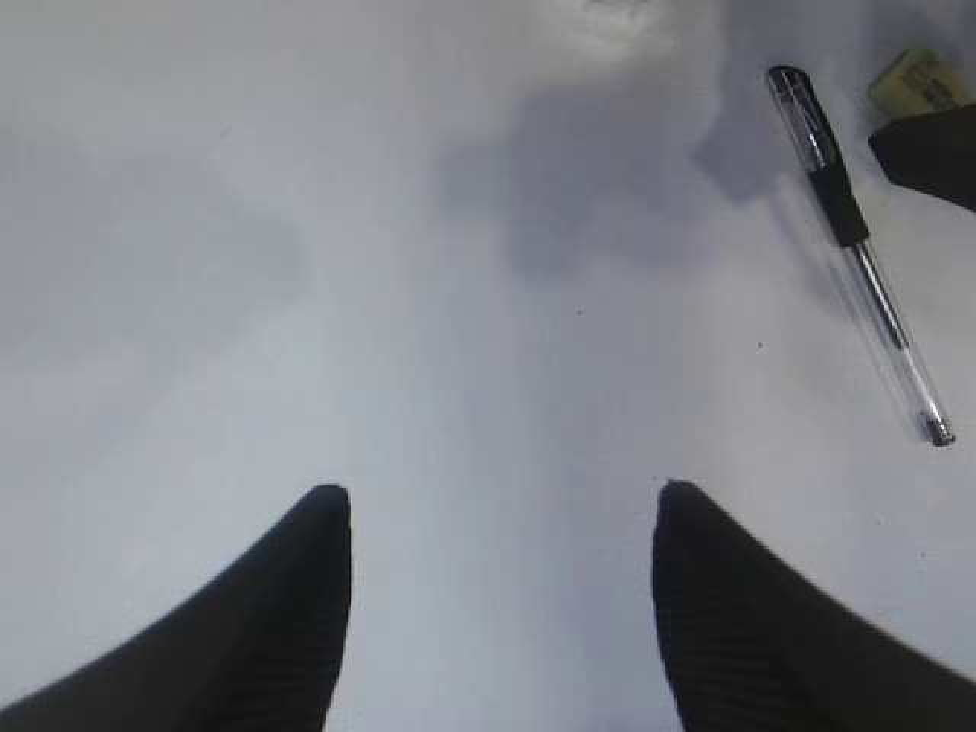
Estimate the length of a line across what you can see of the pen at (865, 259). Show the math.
Actual size ≈ 15.0 cm
Endpoints: (781, 65), (945, 443)
Size in pixels = √((945 − 781)² + (443 − 65)²) = 412 px
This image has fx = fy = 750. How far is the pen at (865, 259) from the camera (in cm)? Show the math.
Distance = focal length × actual size / size in pixels = 750 × 15.0 / 412 = 27.3 cm
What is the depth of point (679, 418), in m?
0.272
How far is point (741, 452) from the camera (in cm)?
27.6
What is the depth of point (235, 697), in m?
0.072
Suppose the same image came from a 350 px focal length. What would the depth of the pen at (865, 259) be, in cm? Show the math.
Distance = focal length × actual size / size in pixels = 350 × 15.0 / 412 = 12.7 cm
